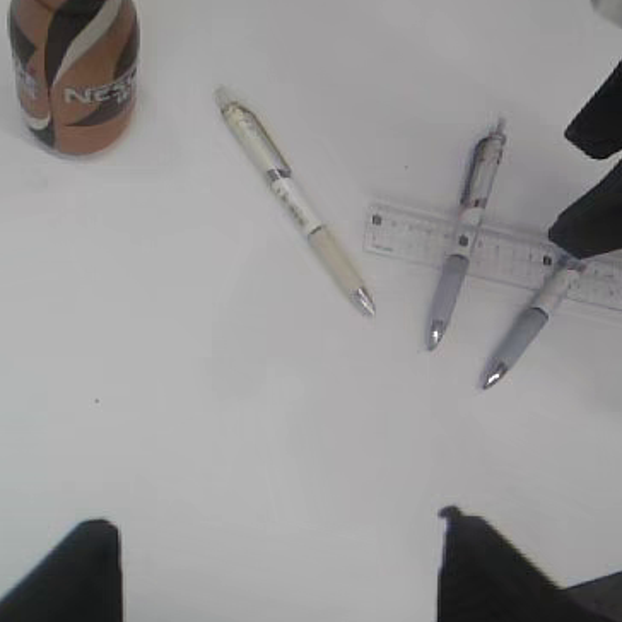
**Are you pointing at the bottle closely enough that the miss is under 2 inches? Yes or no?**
No.

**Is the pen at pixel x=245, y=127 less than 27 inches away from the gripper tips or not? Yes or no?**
Yes.

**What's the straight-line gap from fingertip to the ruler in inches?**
15.4

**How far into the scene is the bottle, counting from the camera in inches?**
13.4

